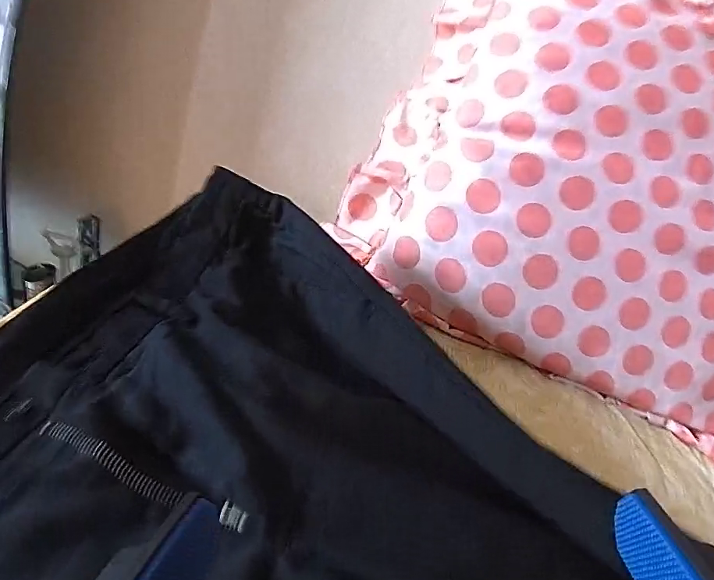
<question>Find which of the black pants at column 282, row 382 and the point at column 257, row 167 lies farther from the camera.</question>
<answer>point at column 257, row 167</answer>
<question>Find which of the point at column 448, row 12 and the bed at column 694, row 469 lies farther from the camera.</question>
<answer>point at column 448, row 12</answer>
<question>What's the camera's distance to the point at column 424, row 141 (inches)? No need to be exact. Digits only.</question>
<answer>16</answer>
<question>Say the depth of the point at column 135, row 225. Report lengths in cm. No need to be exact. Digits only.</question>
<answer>63</answer>
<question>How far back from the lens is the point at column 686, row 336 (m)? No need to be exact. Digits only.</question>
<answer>0.33</answer>
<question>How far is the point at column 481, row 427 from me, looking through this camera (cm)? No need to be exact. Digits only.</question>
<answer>26</answer>
